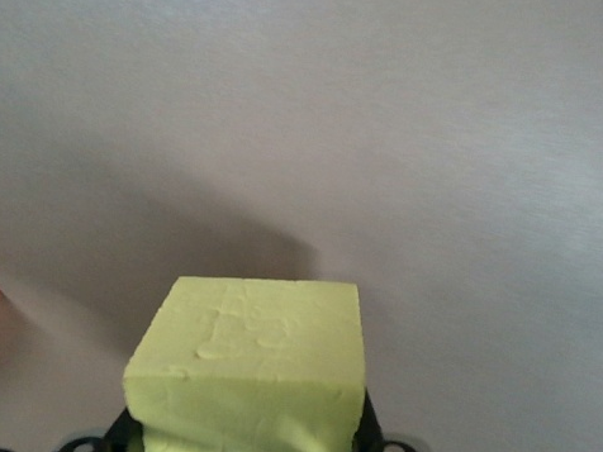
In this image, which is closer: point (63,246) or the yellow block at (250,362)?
the yellow block at (250,362)
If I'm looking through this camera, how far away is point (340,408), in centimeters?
~12.3 centimeters
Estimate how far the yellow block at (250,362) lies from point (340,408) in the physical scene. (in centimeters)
~2.6 centimeters
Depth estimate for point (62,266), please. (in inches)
~8.0 inches
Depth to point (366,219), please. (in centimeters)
~19.4 centimeters
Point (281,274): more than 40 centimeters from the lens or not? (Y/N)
N
